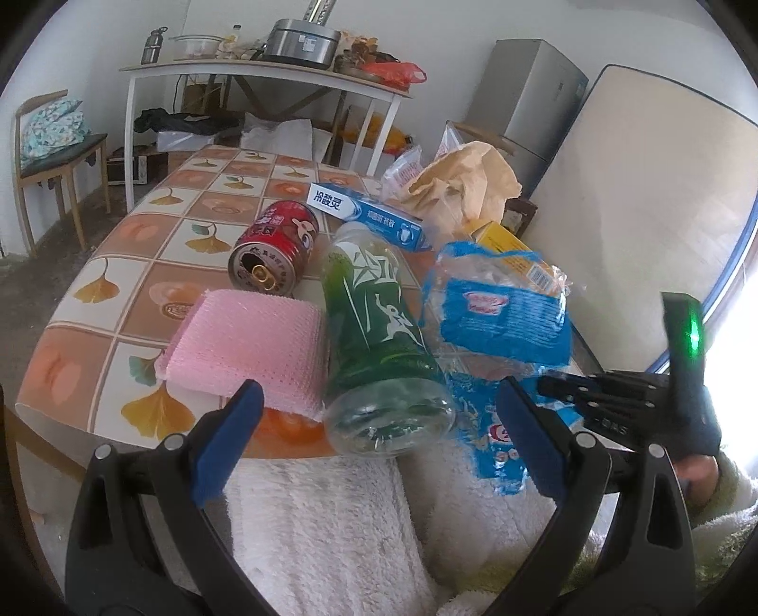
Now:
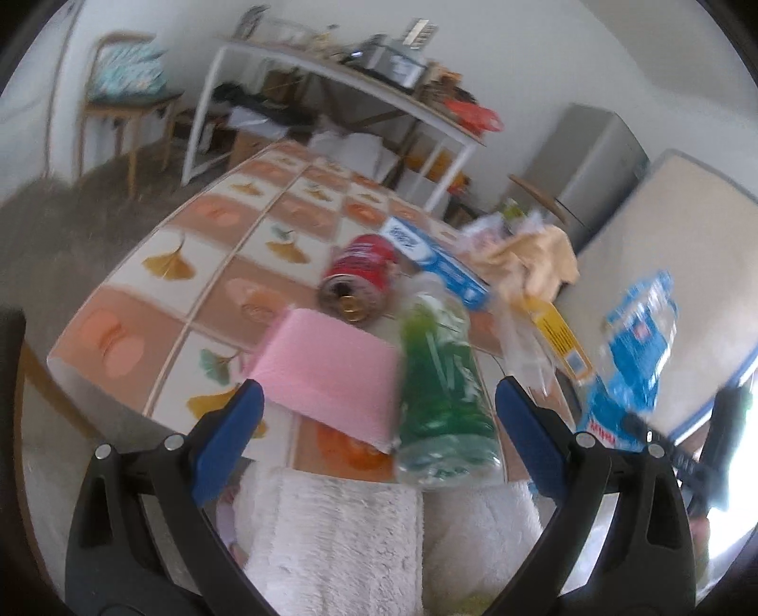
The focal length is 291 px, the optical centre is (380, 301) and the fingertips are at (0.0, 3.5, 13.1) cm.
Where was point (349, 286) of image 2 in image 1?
[256, 255]
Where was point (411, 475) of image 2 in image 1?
[346, 439]
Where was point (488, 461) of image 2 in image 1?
[439, 410]
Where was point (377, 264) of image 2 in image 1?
[280, 225]
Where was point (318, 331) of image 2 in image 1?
[229, 309]
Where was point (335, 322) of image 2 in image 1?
[248, 295]
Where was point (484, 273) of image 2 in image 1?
[413, 209]
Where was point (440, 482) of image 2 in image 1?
[390, 444]
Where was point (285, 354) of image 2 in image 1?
[197, 340]
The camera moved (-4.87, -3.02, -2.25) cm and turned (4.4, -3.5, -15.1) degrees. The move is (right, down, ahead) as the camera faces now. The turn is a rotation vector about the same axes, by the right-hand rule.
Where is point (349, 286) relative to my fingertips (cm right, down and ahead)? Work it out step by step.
In image 1: (256, 255)
Lens distortion: too large to triangulate
Depth by eye ≈ 24.3 cm
Right of the camera = (x - centre x) × depth / focal length = (349 - 380) × 24.3 / 291 = -2.6 cm
Down from the camera = (y - centre y) × depth / focal length = (286 - 301) × 24.3 / 291 = -1.3 cm
From the fingertips = (right, down, depth) - fingertips = (-2.6, -1.3, 24.3) - (0.0, 3.5, 13.1) = (-2.6, -4.8, 11.2) cm
Is that point where the fingertips would close? no
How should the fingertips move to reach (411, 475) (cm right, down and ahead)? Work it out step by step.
In image 1: (346, 439)
Lens distortion: too large to triangulate
Depth by eye ≈ 16.1 cm
Right of the camera ≈ 2.0 cm
Down from the camera ≈ 11.0 cm
From the fingertips = (right, down, depth) - fingertips = (2.0, 11.0, 16.1) - (0.0, 3.5, 13.1) = (2.0, 7.5, 3.0) cm
Is that point where the fingertips would close? no
